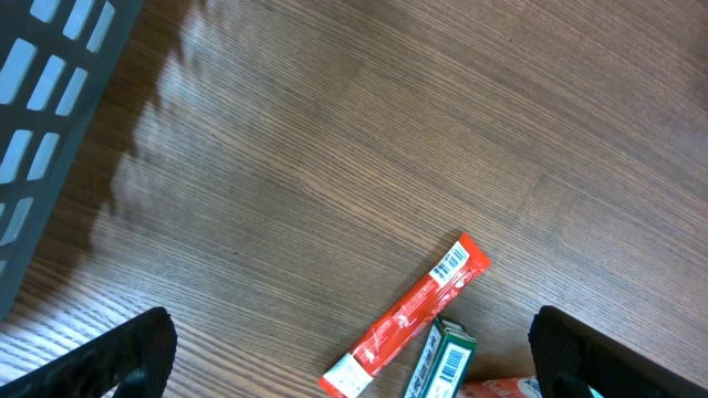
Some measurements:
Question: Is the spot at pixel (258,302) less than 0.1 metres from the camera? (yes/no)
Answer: no

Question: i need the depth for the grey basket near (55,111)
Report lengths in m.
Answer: 0.176 metres

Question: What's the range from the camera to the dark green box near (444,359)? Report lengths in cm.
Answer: 24.4 centimetres

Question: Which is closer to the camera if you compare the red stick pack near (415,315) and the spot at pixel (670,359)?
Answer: the red stick pack near (415,315)

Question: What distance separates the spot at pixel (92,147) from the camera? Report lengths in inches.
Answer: 9.2 inches

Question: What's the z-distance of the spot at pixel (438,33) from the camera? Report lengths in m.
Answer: 0.262 metres

